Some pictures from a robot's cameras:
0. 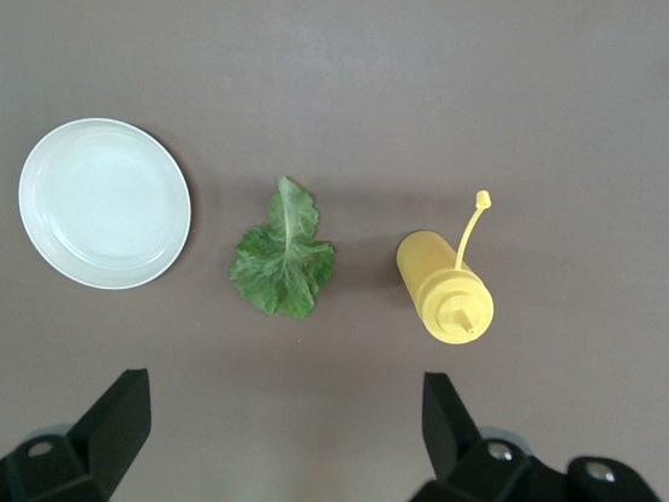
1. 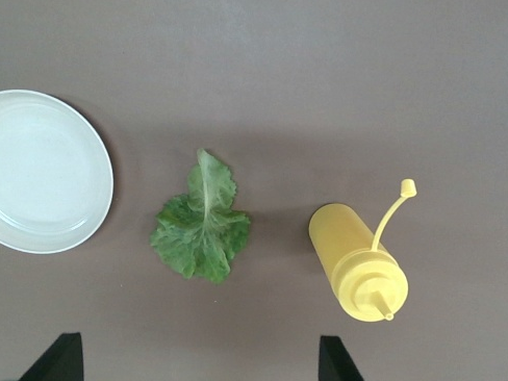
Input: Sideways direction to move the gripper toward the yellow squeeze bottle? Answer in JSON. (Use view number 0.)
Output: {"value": "right"}
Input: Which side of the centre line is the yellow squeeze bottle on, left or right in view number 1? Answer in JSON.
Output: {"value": "right"}
